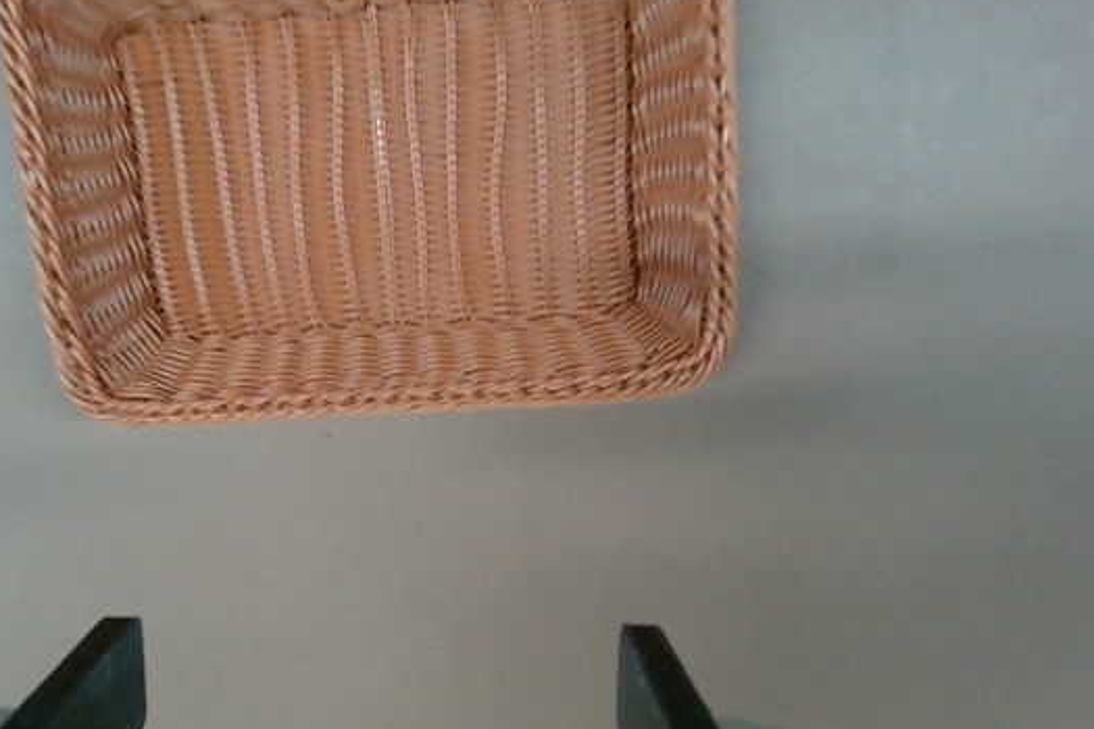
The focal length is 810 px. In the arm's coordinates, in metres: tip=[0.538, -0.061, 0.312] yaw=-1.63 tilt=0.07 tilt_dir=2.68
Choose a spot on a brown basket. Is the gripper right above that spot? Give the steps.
Brown basket: at (386, 403)
Going straight down, the gripper lands at: (428, 407)
Offset right in the picture ≈ -0.021 m
Offset up in the picture ≈ 0.003 m
Picture right, in the arm's axes = (cos(yaw), sin(yaw)) = (cos(-1.63), sin(-1.63)) = (-0.059, -0.998)
Picture up, in the arm's axes = (-sin(yaw), cos(yaw)) = (0.998, -0.059)
Move = offset right × picture right + offset up × picture up = -0.021 × (-0.059, -0.998) + 0.003 × (0.998, -0.059) = (0.004, 0.021) m
New position = tip + move = (0.538, -0.061) + (0.004, 0.021) = (0.542, -0.040) m
Distance to move = √(0.004² + 0.021²) = 0.021 m
Lined up (within 0.02 m)? 0.021 ≥ 0.02, so no
